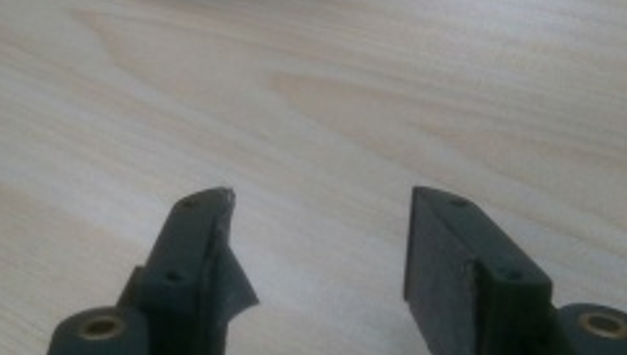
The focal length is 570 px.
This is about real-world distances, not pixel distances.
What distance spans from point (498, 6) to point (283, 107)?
73mm

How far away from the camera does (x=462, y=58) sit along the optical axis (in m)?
0.170

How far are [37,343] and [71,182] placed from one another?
0.157ft

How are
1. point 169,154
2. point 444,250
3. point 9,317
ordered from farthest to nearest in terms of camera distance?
point 169,154
point 9,317
point 444,250

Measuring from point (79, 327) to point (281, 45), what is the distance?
0.132 metres

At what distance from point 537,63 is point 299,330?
3.97 inches

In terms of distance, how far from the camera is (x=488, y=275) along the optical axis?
76 mm

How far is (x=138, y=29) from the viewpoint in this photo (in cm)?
19.3

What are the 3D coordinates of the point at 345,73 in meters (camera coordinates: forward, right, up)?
(0.171, 0.009, 0.031)

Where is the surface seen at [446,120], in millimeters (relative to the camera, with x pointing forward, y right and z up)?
(159, 36, 16)

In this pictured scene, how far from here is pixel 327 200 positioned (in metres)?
0.150

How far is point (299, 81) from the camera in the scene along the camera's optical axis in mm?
172

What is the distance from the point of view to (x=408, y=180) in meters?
0.151

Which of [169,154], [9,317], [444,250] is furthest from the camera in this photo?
[169,154]

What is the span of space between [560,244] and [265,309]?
72 millimetres

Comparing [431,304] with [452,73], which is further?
[452,73]

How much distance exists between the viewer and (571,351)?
0.067m

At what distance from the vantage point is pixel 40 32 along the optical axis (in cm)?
19.9

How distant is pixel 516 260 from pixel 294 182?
8.3 cm

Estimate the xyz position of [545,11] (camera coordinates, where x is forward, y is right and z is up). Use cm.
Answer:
(17.5, 6.9, 4.9)

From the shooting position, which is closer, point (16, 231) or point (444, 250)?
point (444, 250)

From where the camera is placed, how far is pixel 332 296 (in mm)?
136

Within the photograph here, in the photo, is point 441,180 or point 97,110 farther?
point 97,110
